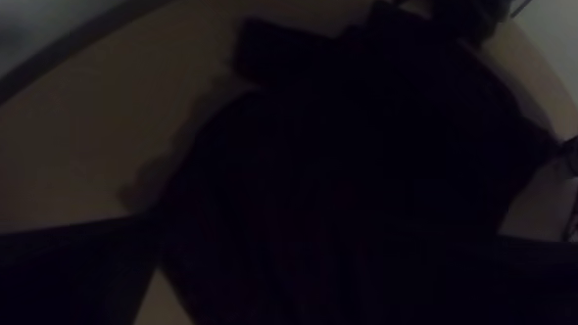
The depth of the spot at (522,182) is 44.8 cm.
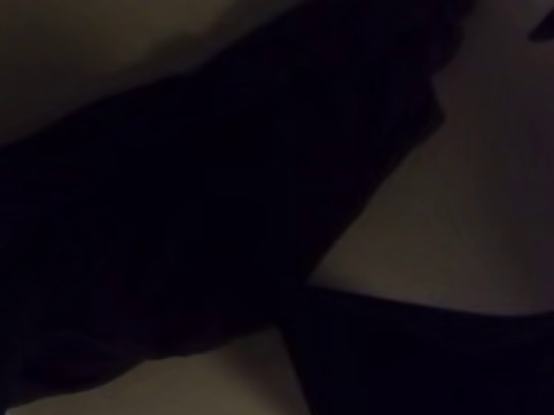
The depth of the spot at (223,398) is 22.9 cm.
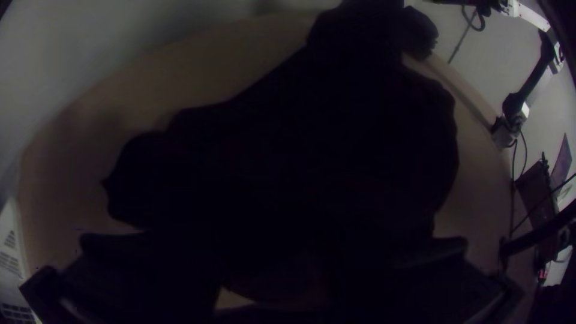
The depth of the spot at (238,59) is 30.6 cm.
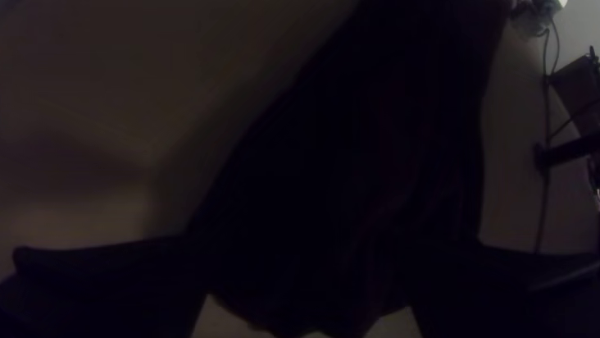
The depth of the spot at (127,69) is 20.0 cm.
